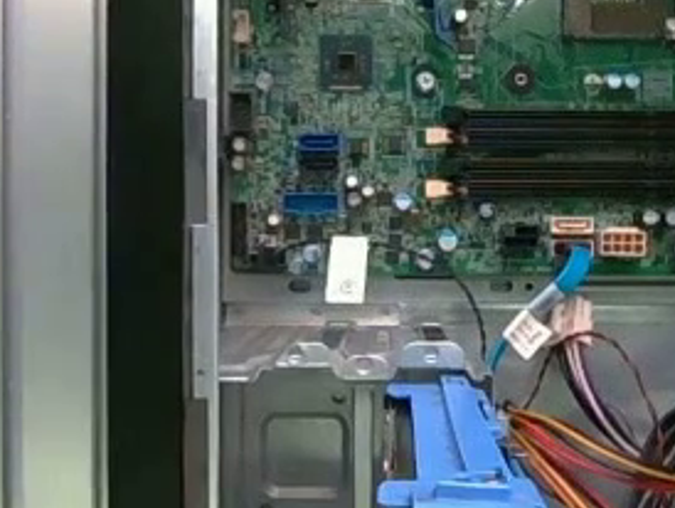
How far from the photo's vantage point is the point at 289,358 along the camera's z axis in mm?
261

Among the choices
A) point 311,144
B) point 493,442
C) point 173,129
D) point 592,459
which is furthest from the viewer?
point 311,144

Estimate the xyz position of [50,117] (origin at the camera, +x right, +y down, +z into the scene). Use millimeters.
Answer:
(-123, -59, 425)

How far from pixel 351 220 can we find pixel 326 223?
1.0cm

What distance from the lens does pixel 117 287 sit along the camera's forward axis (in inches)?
9.68

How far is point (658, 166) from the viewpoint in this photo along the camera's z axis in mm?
388

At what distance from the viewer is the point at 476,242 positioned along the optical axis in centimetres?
39.8

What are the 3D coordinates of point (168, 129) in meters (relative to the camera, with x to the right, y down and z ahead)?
(-0.042, -0.031, 0.245)

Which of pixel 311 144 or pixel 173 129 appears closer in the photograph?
pixel 173 129

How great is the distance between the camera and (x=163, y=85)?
0.244 m

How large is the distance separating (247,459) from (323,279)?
0.276 ft

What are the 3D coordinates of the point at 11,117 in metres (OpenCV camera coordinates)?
(-0.140, -0.059, 0.425)

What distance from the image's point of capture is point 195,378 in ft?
0.828

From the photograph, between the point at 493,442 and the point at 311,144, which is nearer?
the point at 493,442

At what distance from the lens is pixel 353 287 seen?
0.338m

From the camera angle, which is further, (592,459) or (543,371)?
(543,371)

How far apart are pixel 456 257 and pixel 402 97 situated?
0.227 feet

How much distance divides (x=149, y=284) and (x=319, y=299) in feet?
0.553

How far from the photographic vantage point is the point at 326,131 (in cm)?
39.8

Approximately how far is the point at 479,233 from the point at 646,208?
0.069 m

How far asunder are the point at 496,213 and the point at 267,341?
0.394ft

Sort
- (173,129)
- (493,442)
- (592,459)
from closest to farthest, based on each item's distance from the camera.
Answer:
(493,442)
(173,129)
(592,459)

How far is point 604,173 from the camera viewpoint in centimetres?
38.9
